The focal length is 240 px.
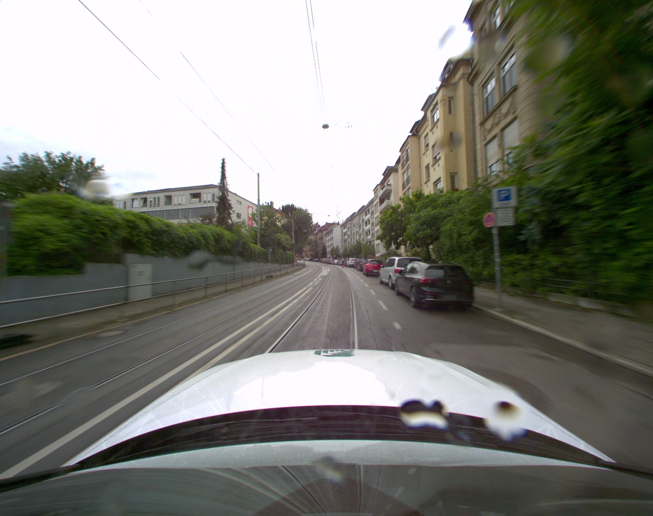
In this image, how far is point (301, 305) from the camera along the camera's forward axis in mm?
8126

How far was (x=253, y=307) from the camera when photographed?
26.8 feet

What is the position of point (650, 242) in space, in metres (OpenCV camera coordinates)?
(6.48, -0.28, 4.96)

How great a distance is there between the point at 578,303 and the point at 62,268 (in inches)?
600

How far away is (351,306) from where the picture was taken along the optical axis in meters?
7.47

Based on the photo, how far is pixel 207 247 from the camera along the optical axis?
50.0 ft

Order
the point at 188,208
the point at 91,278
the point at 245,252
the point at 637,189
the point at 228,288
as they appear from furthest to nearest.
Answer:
the point at 188,208
the point at 245,252
the point at 228,288
the point at 91,278
the point at 637,189

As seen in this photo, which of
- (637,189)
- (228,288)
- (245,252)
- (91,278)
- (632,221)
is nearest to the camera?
(632,221)

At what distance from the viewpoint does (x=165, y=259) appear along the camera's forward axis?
1170cm

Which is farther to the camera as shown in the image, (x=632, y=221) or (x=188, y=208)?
(x=188, y=208)

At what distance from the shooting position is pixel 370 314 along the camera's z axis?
6.41 m

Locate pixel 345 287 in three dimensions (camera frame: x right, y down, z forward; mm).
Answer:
(747, 1598, 12829)

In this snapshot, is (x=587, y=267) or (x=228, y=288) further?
(x=228, y=288)

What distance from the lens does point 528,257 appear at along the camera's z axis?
28.5 feet

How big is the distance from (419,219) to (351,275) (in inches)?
339

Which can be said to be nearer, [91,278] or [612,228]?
[612,228]

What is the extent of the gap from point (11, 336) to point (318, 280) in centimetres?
1413

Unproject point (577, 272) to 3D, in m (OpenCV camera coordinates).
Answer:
(6.86, 0.43, 6.80)

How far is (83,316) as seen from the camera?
7.15 m

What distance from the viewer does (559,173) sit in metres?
4.80

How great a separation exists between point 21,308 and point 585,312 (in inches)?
572

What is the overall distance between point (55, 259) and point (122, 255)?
6.94ft

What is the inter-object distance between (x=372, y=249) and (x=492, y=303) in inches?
1980
